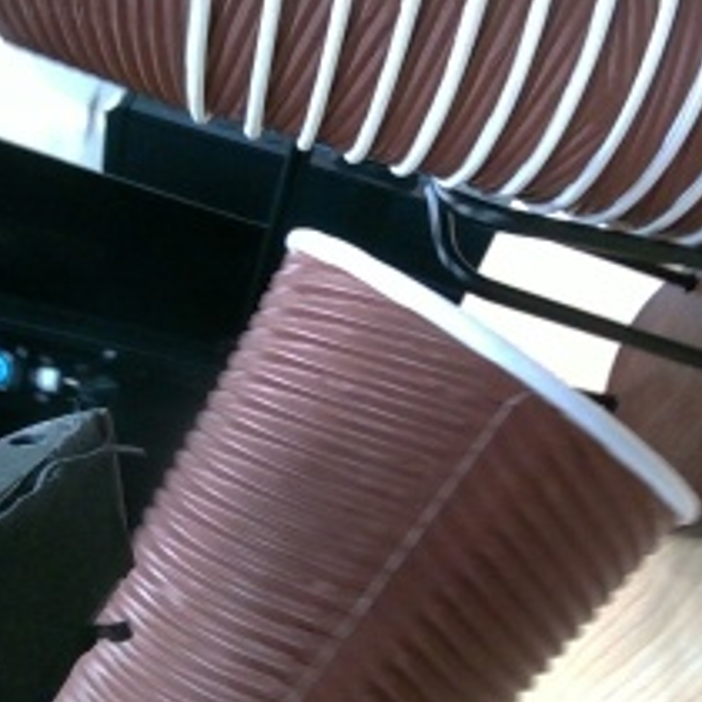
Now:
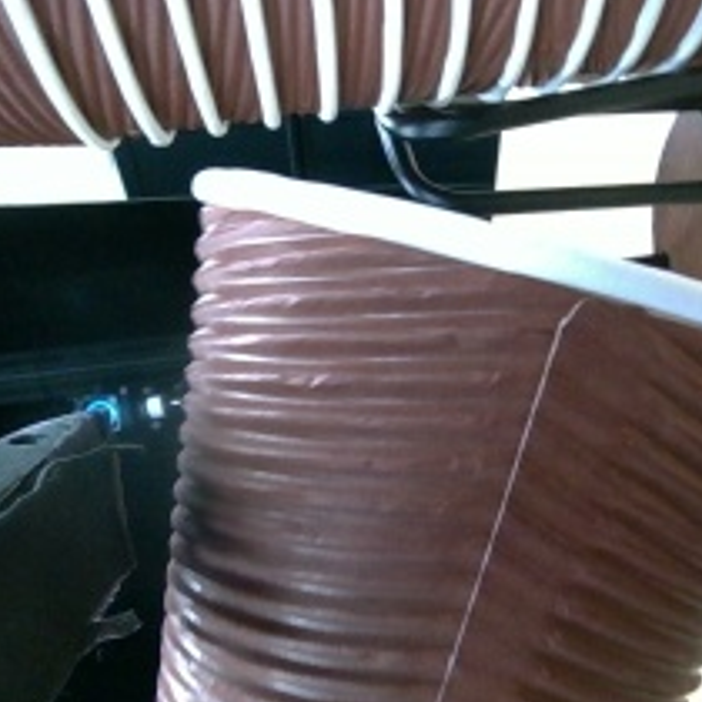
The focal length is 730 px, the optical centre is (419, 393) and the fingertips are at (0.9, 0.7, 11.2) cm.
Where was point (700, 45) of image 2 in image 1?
out of view
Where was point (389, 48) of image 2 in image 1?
[484, 138]
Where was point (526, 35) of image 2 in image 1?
[593, 173]
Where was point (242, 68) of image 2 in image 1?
[359, 105]
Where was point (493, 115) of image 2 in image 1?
[536, 223]
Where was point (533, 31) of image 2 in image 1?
[600, 172]
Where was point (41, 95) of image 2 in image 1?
[180, 54]
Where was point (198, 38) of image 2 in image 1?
[337, 65]
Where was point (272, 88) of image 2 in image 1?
[373, 131]
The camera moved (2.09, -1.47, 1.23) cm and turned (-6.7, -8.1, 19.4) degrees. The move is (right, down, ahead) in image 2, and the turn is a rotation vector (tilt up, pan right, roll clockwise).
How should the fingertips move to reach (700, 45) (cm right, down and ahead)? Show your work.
In image 1: out of view, so can't triangulate
Depth by eye ≈ 16.9 cm
Right of the camera ≈ 6.6 cm
Down from the camera ≈ -8.2 cm
From the fingertips = (right, down, depth) - fingertips = (6.6, -8.2, 16.9) - (0.9, 0.7, 11.2) = (5.7, -8.9, 5.7) cm
Between the fingers? no
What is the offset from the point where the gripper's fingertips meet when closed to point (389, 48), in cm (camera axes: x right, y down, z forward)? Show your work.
In image 1: (484, 138)
Lens distortion: small
Without the rotation = (484, 138) rotated by (6.7, 8.1, -19.4) degrees = (484, 9)
Disparity in x = 484 - 389 = 95 px
Pixels from centre = 484 - 419 = 65 px
Depth = (focal length · move right - pixels from centre · move ahead) / disparity = (730 · 2.09 - 65 · 1.23) / 95 = (1525.7 - 79.95) / 95 = 1445.75 / 95 = 15.2 cm
Right of the camera = (x - centre x) · depth / focal length = (389 - 419) · 15.2 / 730 = -0.6 cm
Down from the camera = (y - centre y) · depth / focal length = (48 - 393) · 15.2 / 730 = -7.2 cm
From the fingertips = (right, down, depth) - fingertips = (-0.6, -7.2, 15.2) - (0.9, 0.7, 11.2) = (-1.5, -7.9, 4.0) cm
Between the fingers? no
